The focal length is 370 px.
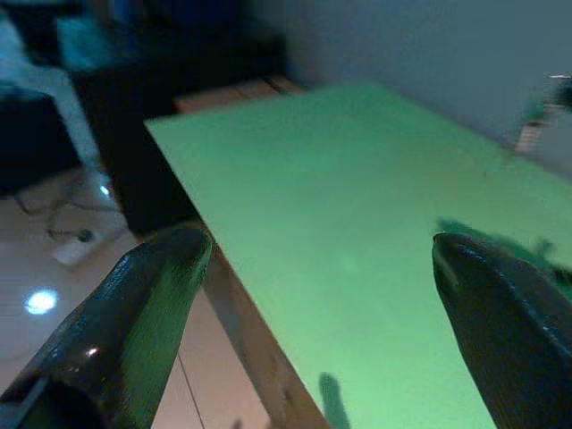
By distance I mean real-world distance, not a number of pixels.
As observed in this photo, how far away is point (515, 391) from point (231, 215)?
349mm

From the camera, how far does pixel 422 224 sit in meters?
0.394

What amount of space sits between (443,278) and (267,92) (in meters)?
0.846

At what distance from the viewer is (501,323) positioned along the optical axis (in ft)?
0.230

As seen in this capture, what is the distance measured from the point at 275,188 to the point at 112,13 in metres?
0.889

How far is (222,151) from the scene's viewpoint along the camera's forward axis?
0.502 metres

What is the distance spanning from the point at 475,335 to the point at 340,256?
10.94 inches

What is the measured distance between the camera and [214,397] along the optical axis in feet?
2.524

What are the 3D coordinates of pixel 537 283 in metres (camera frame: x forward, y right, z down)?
(0.069, 0.047, 0.013)

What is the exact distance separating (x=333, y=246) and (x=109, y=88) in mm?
700

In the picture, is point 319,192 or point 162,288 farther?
point 319,192

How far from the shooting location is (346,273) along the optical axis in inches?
13.38

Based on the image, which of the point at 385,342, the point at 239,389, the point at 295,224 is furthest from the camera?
the point at 239,389

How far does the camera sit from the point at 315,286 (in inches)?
12.96

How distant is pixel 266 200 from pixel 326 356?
0.643 ft

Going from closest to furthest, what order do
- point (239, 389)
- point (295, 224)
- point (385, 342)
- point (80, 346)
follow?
point (80, 346), point (385, 342), point (295, 224), point (239, 389)

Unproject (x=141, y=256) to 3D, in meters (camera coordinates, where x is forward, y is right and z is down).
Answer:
(0.078, -0.032, 0.009)

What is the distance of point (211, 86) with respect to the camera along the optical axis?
88.6 centimetres

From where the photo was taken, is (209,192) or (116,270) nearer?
(116,270)

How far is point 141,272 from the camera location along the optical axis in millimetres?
72

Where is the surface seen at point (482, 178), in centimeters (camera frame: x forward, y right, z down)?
(46.4, 24.9, -4.8)

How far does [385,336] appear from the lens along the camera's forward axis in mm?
292

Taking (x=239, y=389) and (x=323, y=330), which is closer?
(x=323, y=330)
